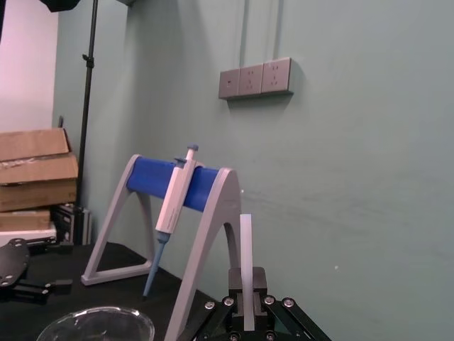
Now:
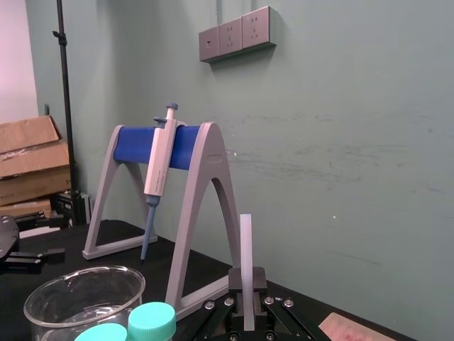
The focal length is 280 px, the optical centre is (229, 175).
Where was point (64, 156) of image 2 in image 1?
[72, 169]
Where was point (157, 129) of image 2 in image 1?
[176, 168]
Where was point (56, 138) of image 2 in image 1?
[66, 151]
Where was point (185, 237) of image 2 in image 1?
[192, 278]
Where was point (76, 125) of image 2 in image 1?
[87, 140]
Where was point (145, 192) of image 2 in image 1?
[157, 228]
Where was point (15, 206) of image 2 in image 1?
[15, 213]
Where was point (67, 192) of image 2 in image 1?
[67, 205]
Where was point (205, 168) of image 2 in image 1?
[219, 212]
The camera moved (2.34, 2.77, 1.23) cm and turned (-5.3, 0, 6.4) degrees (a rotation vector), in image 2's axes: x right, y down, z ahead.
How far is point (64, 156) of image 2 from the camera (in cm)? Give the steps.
In image 1: (72, 169)
Lens distortion: small
With the camera's turn undone = (72, 169) rotated by (5.3, 0, -6.4) degrees = (70, 161)
Disparity in x = 70 - 64 = 6 px, too small to triangulate
Depth: about 159.5 cm
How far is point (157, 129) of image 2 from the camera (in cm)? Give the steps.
In image 1: (176, 168)
Lens distortion: small
With the camera's turn undone = (176, 168) rotated by (5.3, 0, -6.4) degrees = (174, 148)
Disparity in y = 148 - 129 = 19 px
Pixels from centre = 148 - 175 = -27 px
Depth = (focal length * move down - pixels from centre * move ahead) / disparity = (280 * 2.77 - (-27) * 1.23) / 19 = (775.6 - (-33.21)) / 19 = 808.81 / 19 = 42.6 cm
